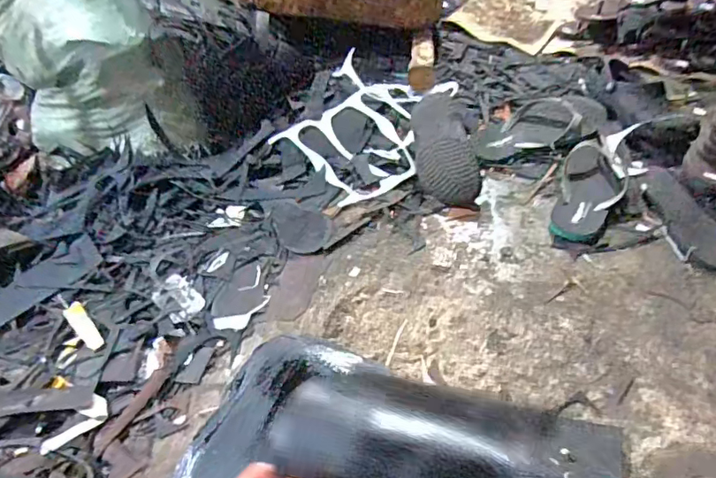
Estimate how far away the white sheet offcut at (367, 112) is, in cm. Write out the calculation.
Opposite edges: (410, 87), (325, 181)
Real size ≈ 25.8 cm
Apparent size = √((410 − 325)² + (181 − 87)²) = 127 px
Focal length ≈ 520 px
Depth = focal length × real size ÷ apparent size = 520 × 25.8 ÷ 127 = 105.6 cm
